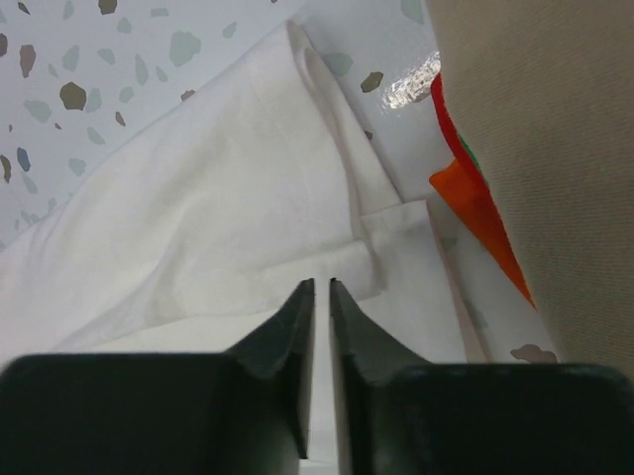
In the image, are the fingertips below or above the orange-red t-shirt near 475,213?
below

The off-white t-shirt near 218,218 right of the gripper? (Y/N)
N

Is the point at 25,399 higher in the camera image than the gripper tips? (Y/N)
N

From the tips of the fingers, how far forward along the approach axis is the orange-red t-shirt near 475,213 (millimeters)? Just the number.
23

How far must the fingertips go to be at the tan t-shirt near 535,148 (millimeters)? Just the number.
93

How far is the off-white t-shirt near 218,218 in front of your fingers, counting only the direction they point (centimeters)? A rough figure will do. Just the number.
6

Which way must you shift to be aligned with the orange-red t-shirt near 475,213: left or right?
right

